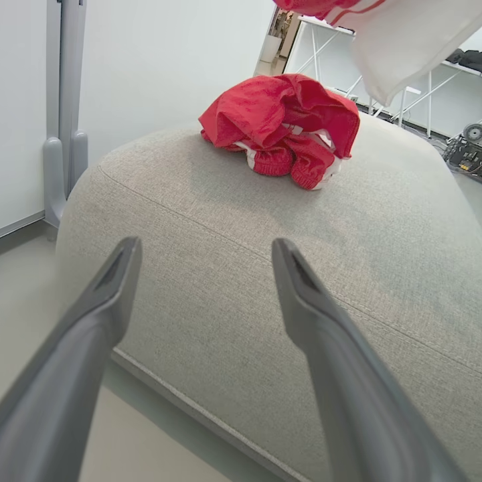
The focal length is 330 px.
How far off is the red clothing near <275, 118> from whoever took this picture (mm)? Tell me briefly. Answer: The red clothing near <275, 118> appears at a camera distance of 357 mm.
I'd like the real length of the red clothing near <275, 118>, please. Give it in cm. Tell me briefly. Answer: The length of the red clothing near <275, 118> is about 15.9 cm.
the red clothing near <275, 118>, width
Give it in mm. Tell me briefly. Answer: For the red clothing near <275, 118>, the width is 112 mm.
